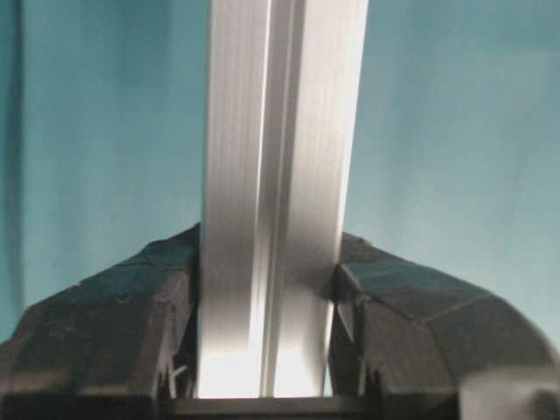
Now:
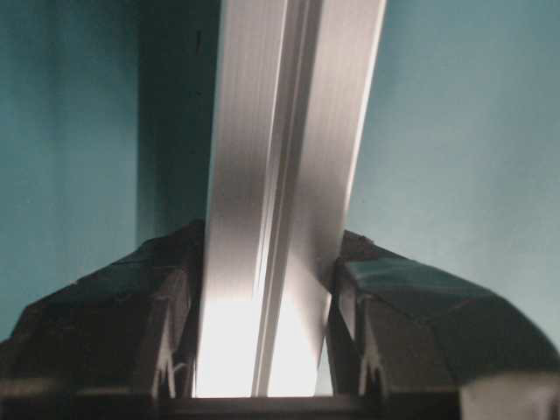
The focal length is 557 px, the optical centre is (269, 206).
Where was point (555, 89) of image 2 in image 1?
[411, 81]
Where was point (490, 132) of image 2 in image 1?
[383, 103]
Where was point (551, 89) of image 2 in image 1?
[409, 81]
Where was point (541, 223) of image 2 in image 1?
[415, 150]
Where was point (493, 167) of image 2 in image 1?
[387, 120]
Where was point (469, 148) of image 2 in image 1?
[374, 111]
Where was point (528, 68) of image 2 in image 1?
[397, 72]
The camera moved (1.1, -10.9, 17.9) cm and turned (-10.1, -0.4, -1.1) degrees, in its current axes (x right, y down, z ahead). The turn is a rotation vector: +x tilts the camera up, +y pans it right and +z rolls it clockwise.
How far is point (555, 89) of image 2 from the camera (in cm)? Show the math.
Match in image 1: (411, 81)
Lens distortion: small
Corrected for the turn = (411, 81) rotated by (10.1, 0.4, 1.1) degrees = (427, -25)
Parallax in x = 427 - 555 = -128 px
Pixels from centre = 427 - 269 = 158 px
Depth = (focal length · move right - pixels from centre · move ahead) / parallax = (557 · 1.1 - 158 · 17.9) / (-128) = (612.7 - 2828.2) / (-128) = -2215.5 / (-128) = 17.3 cm
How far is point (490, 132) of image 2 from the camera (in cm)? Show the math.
Match in image 1: (383, 103)
Lens distortion: small
Corrected for the turn = (383, 103) rotated by (10.1, 0.4, 1.1) degrees = (396, -1)
Parallax in y = -1 - 132 = -133 px
Pixels from centre = -1 - 206 = -207 px
Depth = (focal length · move down - pixels from centre · move ahead) / parallax = (557 · (-10.9) - (-207) · 17.9) / (-133) = (-6071.3 - (-3705.3)) / (-133) = -2366 / (-133) = 17.8 cm
